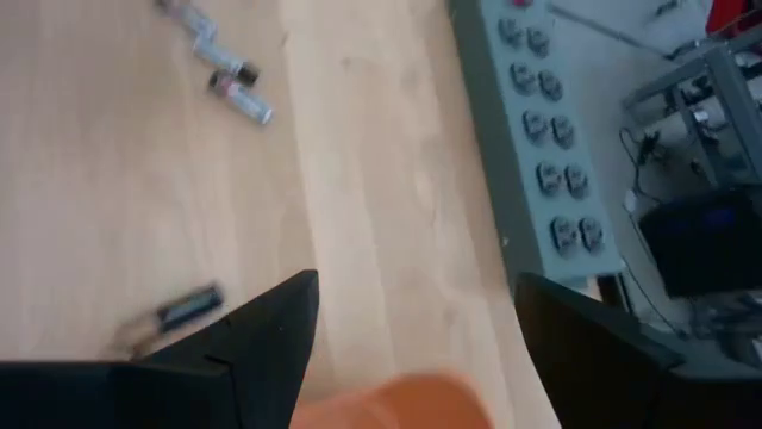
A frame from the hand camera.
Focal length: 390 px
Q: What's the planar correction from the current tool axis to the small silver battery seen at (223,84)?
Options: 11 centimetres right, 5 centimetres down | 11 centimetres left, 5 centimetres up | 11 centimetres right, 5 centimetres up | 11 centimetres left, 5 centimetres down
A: 11 centimetres left, 5 centimetres up
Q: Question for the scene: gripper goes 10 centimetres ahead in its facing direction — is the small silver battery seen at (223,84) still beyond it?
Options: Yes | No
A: Yes
